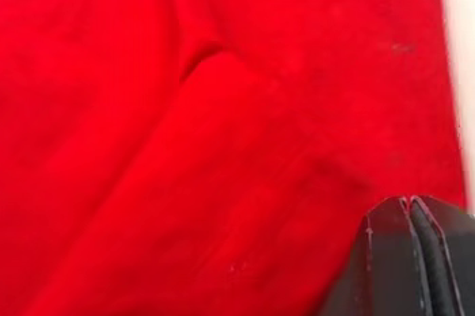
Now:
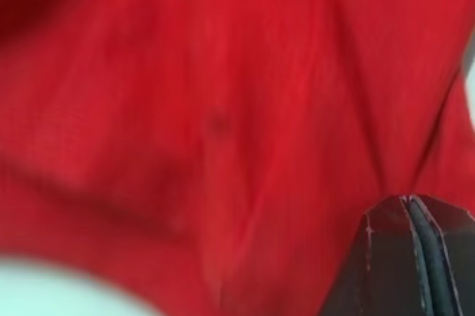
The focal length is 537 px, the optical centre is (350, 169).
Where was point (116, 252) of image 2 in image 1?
out of view
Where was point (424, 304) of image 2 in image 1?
on the gripper
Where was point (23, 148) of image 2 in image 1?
out of view
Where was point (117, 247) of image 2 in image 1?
out of view
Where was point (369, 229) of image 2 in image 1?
on the gripper
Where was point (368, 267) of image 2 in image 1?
on the gripper
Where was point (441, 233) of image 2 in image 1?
on the gripper
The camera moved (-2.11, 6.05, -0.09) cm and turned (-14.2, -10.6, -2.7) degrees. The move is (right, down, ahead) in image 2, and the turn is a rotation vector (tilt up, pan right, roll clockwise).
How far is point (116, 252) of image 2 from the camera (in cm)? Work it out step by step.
Same point in image 1: out of view, so can't triangulate
Estimated depth ≈ 10.3 cm
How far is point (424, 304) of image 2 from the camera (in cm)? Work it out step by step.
Same point in image 1: it moves with the camera, so can't triangulate
Estimated depth ≈ 6.4 cm
